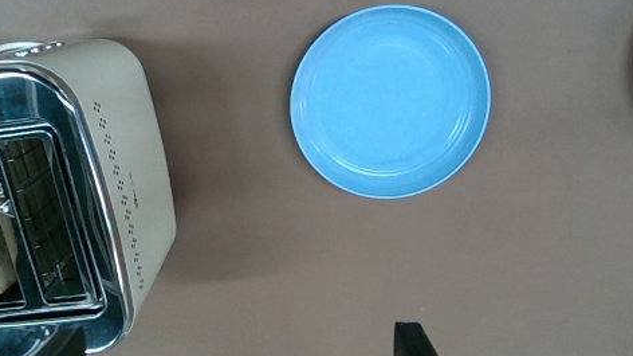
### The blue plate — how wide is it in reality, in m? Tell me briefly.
Somewhere near 0.20 m.

